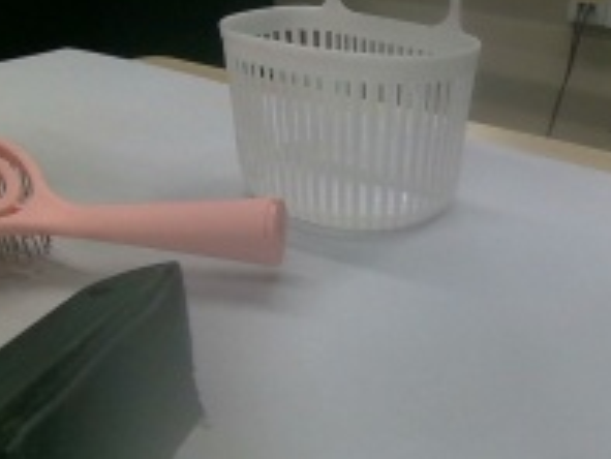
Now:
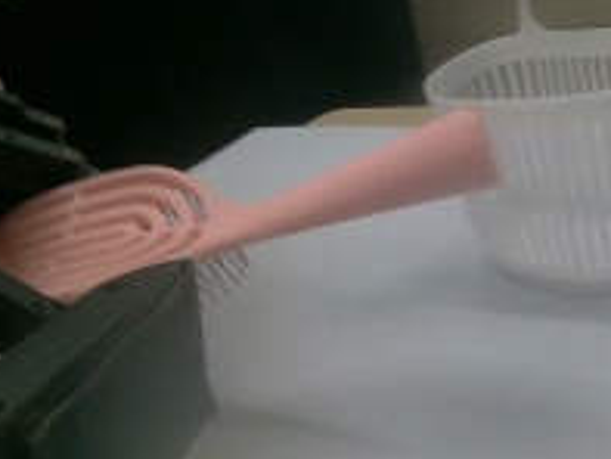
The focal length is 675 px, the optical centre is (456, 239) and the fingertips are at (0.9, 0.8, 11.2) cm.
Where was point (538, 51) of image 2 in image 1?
[336, 25]
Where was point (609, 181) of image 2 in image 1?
[355, 137]
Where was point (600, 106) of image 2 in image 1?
[353, 65]
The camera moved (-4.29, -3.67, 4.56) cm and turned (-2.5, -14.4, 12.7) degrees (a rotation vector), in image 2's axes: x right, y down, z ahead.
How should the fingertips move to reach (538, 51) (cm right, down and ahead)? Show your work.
In image 1: (336, 25)
Lens distortion: small
Without the rotation = (336, 25) rotated by (2.5, 14.4, -12.7) degrees = (458, 10)
Shift in x = 458 - 538 = -80 px
Pixels from centre = 458 - 456 = 2 px
Depth = (focal length * move right - pixels from centre * move ahead) / shift = (675 * (-4.29) - 2 * 4.56) / (-80) = (-2895.75 - 9.12) / (-80) = -2904.87 / (-80) = 36.3 cm
Right of the camera = (x - centre x) * depth / focal length = (538 - 456) * 36.3 / 675 = 4.4 cm
Down from the camera = (y - centre y) * depth / focal length = (51 - 239) * 36.3 / 675 = -10.1 cm
From the fingertips = (right, down, depth) - fingertips = (4.4, -10.1, 36.3) - (0.9, 0.8, 11.2) = (3.5, -10.9, 25.1) cm
If I closed now, would that point be between the fingertips? no
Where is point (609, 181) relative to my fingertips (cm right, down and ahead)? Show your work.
In image 1: (355, 137)
Lens distortion: small
Without the rotation = (355, 137) rotated by (2.5, 14.4, -12.7) degrees = (501, 114)
Shift in x = 501 - 609 = -108 px
Pixels from centre = 501 - 456 = 45 px
Depth = (focal length * move right - pixels from centre * move ahead) / shift = (675 * (-4.29) - 45 * 4.56) / (-108) = (-2895.75 - 205.2) / (-108) = -3100.95 / (-108) = 28.7 cm
Right of the camera = (x - centre x) * depth / focal length = (609 - 456) * 28.7 / 675 = 6.5 cm
Down from the camera = (y - centre y) * depth / focal length = (181 - 239) * 28.7 / 675 = -2.5 cm
From the fingertips = (right, down, depth) - fingertips = (6.5, -2.5, 28.7) - (0.9, 0.8, 11.2) = (5.6, -3.3, 17.5) cm
If I closed now, would that point be between the fingertips? no
